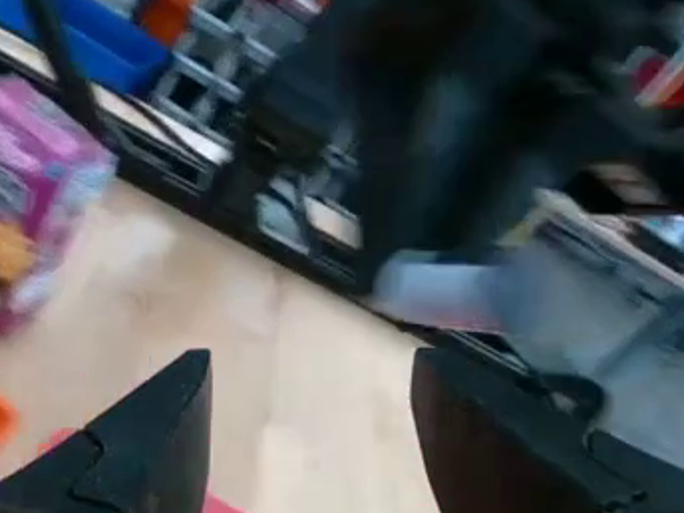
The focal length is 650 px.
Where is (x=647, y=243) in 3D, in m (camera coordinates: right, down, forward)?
(1.117, -0.047, 2.568)

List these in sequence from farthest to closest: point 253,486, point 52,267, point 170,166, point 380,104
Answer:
point 170,166 > point 253,486 > point 52,267 > point 380,104

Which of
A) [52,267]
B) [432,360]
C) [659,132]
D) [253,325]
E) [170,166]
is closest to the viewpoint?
[432,360]

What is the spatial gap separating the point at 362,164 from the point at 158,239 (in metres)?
0.371

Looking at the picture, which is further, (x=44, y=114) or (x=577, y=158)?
(x=44, y=114)

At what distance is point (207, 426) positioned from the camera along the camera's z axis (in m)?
0.094

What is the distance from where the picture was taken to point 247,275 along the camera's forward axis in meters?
0.552

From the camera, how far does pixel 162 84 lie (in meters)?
2.294

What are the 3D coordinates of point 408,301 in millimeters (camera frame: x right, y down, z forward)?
(16, 11, 163)

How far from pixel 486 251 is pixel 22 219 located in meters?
0.229

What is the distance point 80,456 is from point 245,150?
0.507m

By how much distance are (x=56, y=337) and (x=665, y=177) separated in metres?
0.316

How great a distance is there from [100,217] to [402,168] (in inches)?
14.96

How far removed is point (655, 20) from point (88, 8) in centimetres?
248.0

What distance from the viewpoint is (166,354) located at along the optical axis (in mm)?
410

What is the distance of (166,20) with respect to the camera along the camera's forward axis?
2562 mm

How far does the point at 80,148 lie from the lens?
0.300m

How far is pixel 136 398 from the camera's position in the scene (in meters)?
0.080

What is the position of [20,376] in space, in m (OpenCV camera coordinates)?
(-0.174, 0.065, 0.326)

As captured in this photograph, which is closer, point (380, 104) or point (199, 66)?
point (380, 104)

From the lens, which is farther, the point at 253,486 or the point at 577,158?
the point at 253,486

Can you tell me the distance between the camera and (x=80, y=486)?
0.058m

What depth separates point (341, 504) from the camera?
1.326 feet
